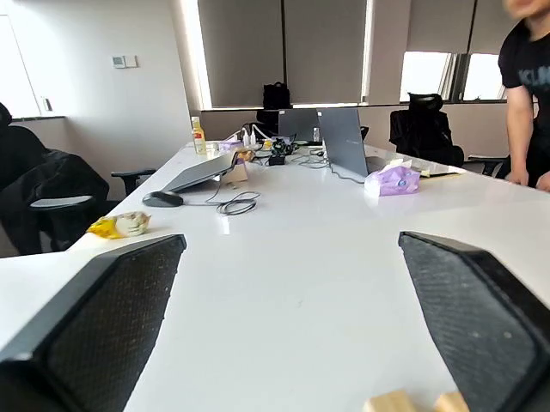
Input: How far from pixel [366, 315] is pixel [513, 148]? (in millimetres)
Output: About 1026 mm.
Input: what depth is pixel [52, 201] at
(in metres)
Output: Looks like 1.003 m.
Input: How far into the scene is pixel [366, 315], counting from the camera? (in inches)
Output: Depth: 12.3 in.
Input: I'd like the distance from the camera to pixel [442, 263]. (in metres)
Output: About 0.072 m.
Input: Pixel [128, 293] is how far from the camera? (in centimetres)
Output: Pixel [128, 293] sits about 6.6 cm away.
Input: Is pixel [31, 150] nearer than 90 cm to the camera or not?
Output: no
